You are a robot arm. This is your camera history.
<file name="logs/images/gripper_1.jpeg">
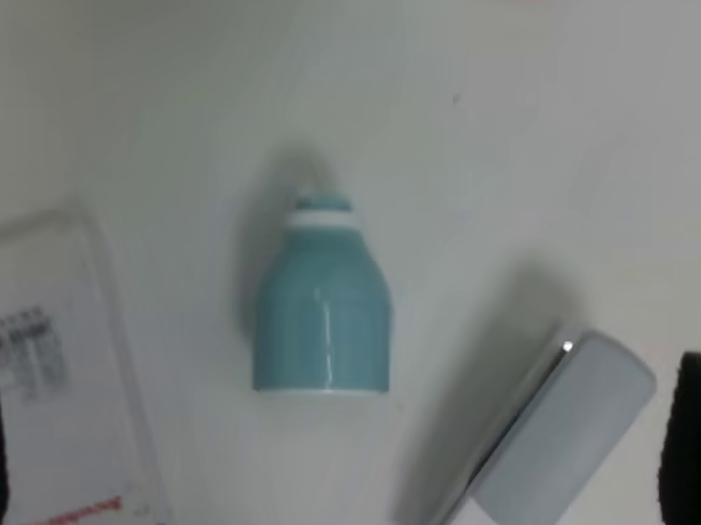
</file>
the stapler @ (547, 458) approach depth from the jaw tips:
22.5 cm
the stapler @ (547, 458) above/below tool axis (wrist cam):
down: 17.8 cm
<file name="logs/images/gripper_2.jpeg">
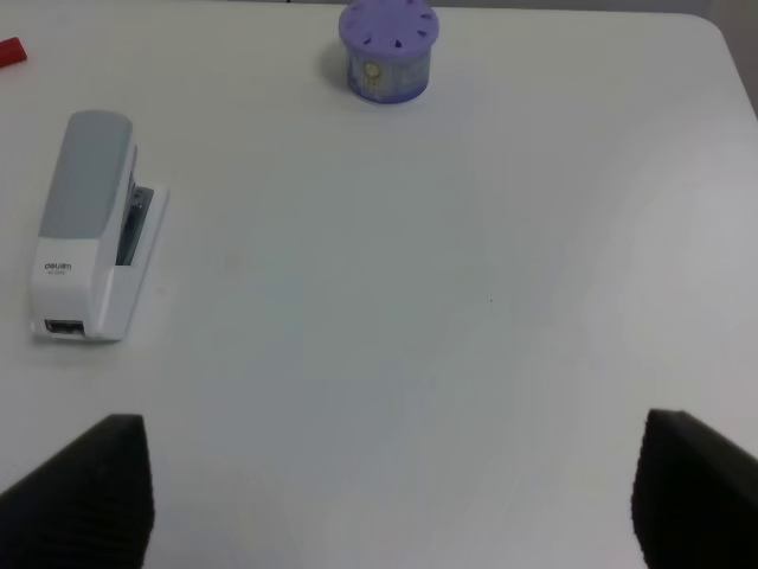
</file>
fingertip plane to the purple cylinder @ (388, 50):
43.8 cm
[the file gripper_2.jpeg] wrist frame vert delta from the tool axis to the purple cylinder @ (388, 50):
up: 3.6 cm
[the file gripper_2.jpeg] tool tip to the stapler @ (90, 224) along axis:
28.7 cm
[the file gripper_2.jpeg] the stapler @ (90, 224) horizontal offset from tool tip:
left: 16.3 cm
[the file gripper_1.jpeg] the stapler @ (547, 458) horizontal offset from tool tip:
right: 9.3 cm
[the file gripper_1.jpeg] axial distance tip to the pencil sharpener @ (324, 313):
23.8 cm
